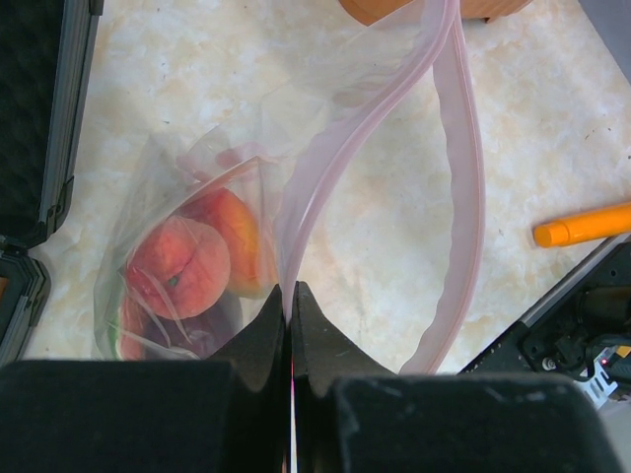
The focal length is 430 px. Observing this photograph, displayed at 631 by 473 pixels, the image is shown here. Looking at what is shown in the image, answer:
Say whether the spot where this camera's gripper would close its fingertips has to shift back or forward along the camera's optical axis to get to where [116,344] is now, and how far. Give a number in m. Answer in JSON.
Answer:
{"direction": "forward", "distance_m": 0.185}

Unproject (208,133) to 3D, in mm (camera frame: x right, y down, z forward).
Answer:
(-101, -96, 393)

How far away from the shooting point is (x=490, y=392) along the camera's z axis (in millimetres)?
34

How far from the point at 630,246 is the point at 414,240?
273 millimetres

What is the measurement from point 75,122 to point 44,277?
0.123m

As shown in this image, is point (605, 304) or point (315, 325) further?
point (605, 304)

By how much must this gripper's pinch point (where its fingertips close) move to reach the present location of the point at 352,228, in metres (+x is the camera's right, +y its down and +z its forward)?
(0.044, -0.028, 0.275)

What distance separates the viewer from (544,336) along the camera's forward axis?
1.522 feet

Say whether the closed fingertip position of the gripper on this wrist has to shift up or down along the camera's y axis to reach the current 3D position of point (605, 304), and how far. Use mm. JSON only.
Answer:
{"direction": "down", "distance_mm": 50}

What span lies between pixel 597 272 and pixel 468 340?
0.179 metres

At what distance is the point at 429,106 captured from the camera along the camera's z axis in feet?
1.535

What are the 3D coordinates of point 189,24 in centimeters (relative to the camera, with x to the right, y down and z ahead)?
(-12.1, -20.4, 40.0)

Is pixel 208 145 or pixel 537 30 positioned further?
pixel 537 30

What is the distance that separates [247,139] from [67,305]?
0.215 metres

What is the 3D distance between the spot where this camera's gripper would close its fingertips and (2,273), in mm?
252

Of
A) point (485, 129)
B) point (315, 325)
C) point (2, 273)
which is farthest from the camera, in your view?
point (485, 129)

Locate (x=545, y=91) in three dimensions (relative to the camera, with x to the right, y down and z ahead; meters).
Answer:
(0.273, -0.173, 0.519)

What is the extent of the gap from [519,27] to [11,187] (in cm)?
55.7

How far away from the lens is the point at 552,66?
1.728ft

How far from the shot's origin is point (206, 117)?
0.394m

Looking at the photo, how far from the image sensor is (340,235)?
1.377ft

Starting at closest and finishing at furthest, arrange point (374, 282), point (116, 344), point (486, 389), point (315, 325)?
point (486, 389) < point (315, 325) < point (116, 344) < point (374, 282)

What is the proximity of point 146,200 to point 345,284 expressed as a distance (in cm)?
20.0

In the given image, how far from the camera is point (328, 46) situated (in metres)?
0.441

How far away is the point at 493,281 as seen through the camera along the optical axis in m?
0.465

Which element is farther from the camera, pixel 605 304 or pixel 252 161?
pixel 605 304

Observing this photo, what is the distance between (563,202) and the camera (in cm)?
50.6
